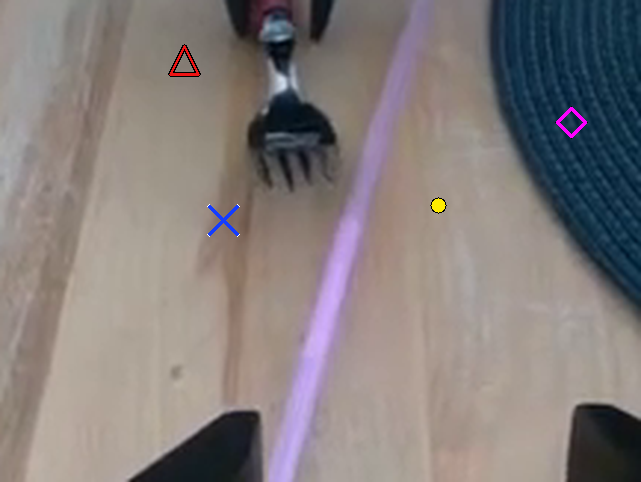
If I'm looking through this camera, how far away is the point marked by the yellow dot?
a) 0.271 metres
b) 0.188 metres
a
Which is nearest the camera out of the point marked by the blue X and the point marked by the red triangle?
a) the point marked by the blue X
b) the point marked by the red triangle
a
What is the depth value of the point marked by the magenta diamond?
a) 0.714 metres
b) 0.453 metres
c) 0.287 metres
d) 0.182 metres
c
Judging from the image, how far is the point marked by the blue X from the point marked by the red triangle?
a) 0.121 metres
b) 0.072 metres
b
